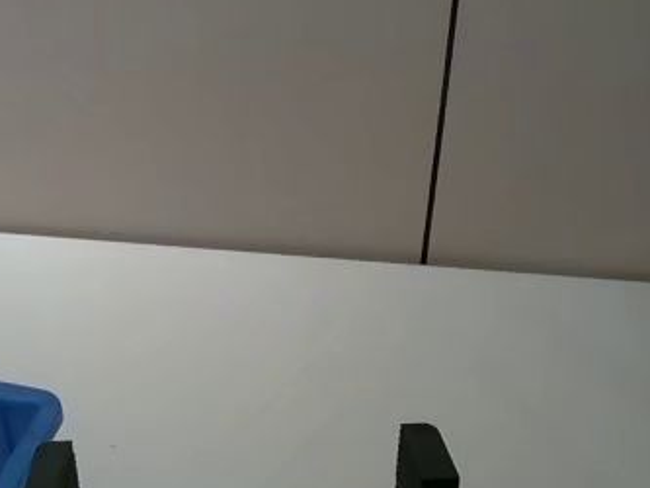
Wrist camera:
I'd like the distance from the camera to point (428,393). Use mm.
465 mm
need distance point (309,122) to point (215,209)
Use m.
0.101 m
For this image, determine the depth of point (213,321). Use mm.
513 mm
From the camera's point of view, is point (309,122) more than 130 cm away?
Nope
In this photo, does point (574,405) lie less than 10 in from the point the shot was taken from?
Nope
